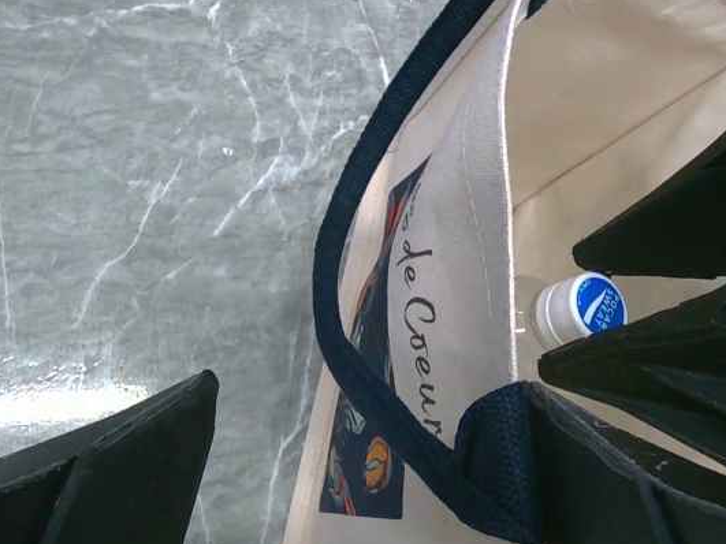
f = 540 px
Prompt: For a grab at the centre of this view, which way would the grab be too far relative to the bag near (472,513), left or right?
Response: left

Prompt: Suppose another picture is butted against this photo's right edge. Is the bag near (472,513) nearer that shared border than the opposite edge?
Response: yes

